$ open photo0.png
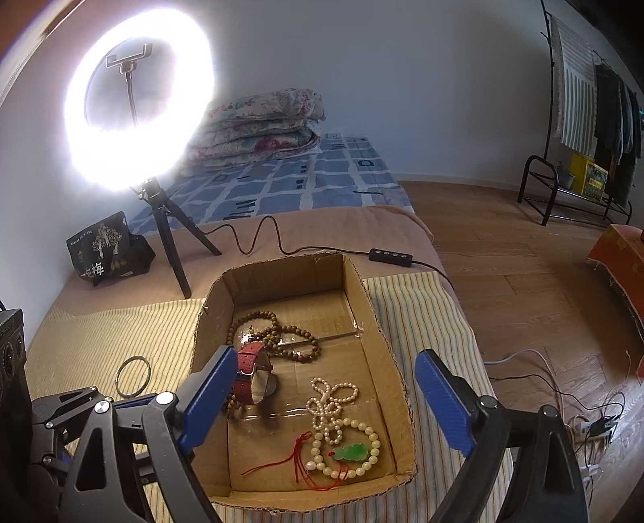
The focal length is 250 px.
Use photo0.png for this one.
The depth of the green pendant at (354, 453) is 18 cm.
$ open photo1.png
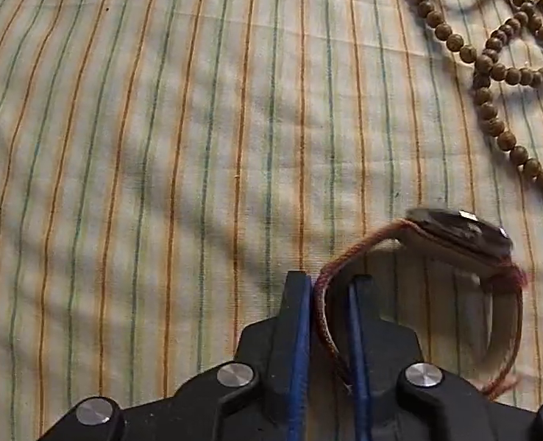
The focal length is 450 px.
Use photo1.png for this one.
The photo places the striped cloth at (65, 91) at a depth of 13 cm.
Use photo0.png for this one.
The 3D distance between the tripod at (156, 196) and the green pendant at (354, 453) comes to 43 cm.
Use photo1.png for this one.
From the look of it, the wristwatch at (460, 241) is 11 cm from the camera.
